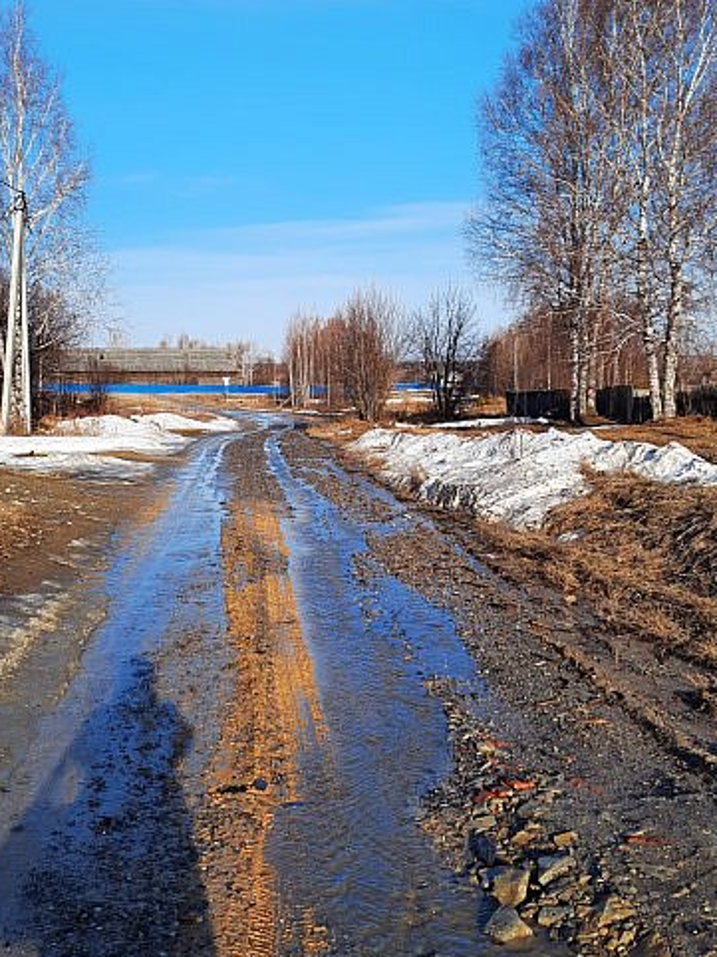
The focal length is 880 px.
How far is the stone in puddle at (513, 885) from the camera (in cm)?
323.2
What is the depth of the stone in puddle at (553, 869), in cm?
330.0
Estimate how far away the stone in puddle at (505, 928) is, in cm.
297.9
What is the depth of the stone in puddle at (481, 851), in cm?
351.7
